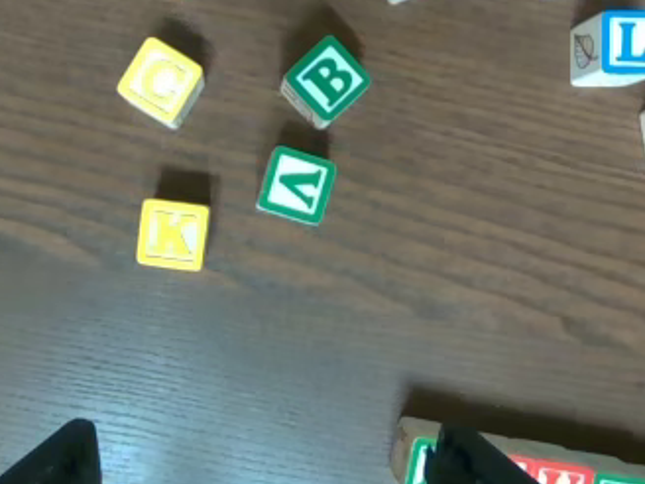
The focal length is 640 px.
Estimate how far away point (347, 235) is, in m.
0.33
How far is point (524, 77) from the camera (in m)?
0.33
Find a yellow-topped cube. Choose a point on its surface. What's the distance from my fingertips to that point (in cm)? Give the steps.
Where the fingertips would meet: at (253, 456), depth: about 9.5 cm
Yellow-topped cube: at (162, 83), depth: about 29.2 cm
Ahead = object depth - fingertip depth = 29.2 - 9.5 = 19.7 cm
Right of the fingertips: about -4.4 cm
Down from the fingertips: about -10.1 cm
Total distance = sqrt(ahead^2 + right^2 + down^2) = sqrt(19.7^2 + (-4.4)^2 + (-10.1)^2) = 22.6 cm
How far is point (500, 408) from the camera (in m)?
0.33
